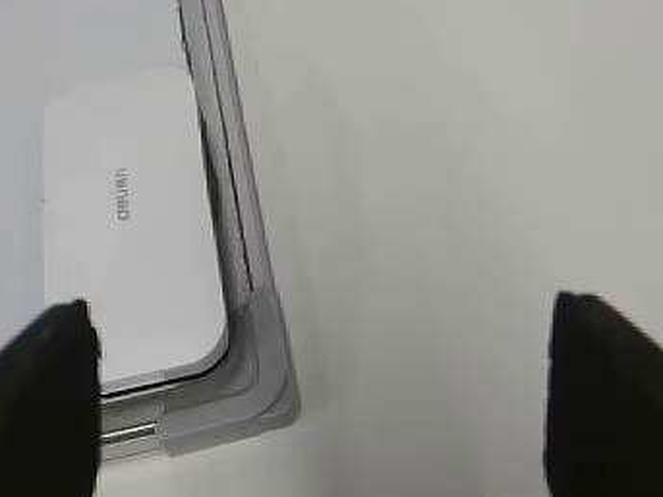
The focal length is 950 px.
**Question:** What's the z-distance of point <662, 387> from the camera? Give it in inches.
**Answer:** It's 3.7 in away.

**Question:** farther from camera: point <381, 459> than point <416, 18>?
**Answer:** nope

**Question:** How much distance lies between point <381, 459> and point <348, 331>, point to point? Give it in inches.
**Answer:** Approximately 1.9 in.

**Question:** I want to know how far point <662, 387> is from point <464, 443>. Give it in inches.
**Answer:** approx 9.9 in

**Question:** From this vantage point, how far off is point <348, 331>? Give it in inches.
**Answer:** 14.3 in, roughly.

**Question:** Distance between point <325, 418> and point <416, 18> please
Give it in inches.
**Answer:** Around 7.7 in.

**Question:** How far does the camera sit from point <634, 279>? Give it in inches.
**Answer:** It's about 14.4 in away.

**Question:** Find the depth of point <464, 443>. Give it in inches.
**Answer:** I'd estimate 13.4 in.

